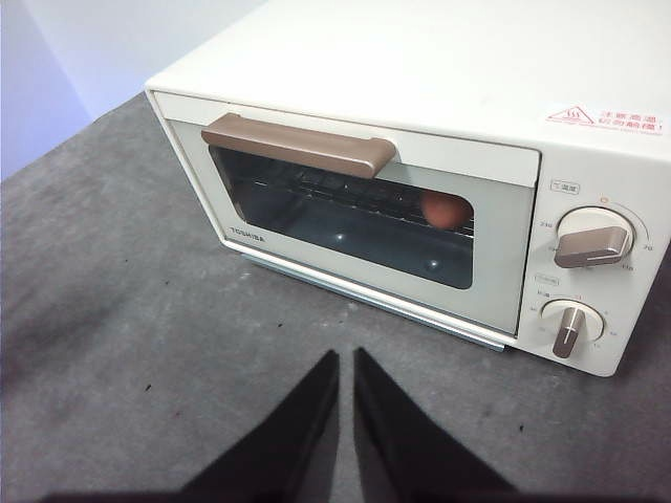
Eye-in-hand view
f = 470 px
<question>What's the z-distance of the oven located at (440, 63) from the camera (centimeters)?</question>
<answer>29.8</answer>
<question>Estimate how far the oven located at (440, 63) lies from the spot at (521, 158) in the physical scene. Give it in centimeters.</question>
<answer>9.8</answer>
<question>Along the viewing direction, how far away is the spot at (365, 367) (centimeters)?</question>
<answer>10.9</answer>
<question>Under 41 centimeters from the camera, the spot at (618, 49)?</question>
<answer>yes</answer>
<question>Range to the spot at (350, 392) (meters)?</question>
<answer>0.369</answer>
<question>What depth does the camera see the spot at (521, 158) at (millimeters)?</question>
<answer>237</answer>
